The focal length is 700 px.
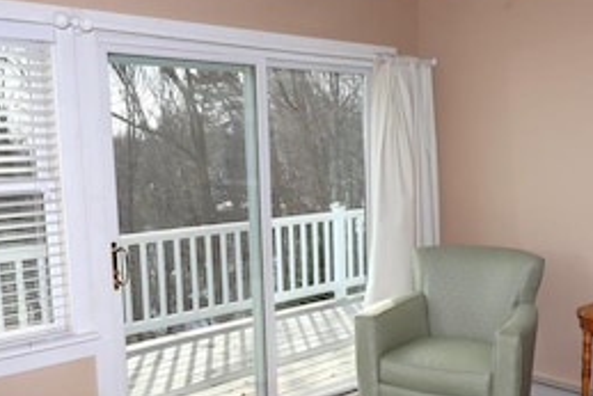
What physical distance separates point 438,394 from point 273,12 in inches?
78.7

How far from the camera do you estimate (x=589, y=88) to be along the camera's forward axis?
3488mm

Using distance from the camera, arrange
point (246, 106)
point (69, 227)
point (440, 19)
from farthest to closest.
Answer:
1. point (440, 19)
2. point (246, 106)
3. point (69, 227)

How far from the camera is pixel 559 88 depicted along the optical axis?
3609 millimetres

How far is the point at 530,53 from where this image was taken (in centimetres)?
373

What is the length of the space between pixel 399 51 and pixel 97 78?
1934mm

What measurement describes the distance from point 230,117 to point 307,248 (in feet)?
5.45

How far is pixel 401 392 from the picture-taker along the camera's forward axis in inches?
125

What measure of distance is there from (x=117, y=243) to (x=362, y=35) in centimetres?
183

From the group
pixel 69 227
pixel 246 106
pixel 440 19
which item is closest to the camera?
pixel 69 227

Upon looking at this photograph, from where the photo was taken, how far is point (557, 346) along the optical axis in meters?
3.69

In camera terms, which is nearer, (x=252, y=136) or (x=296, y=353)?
(x=252, y=136)

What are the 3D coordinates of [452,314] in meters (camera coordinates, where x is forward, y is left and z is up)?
(3.56, -0.81, -0.61)

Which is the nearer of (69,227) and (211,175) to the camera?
(69,227)

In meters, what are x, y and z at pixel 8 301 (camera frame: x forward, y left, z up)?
(2.80, 1.13, -0.41)

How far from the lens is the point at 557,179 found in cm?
364

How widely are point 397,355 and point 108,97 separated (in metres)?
1.74

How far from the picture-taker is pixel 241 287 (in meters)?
3.70

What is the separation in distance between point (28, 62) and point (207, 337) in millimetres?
2332

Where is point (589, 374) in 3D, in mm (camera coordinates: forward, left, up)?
(3040, -1325, -797)

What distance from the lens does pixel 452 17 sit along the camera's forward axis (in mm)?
4113

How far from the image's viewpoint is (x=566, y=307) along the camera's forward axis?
3.63m

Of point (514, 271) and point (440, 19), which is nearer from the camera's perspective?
point (514, 271)
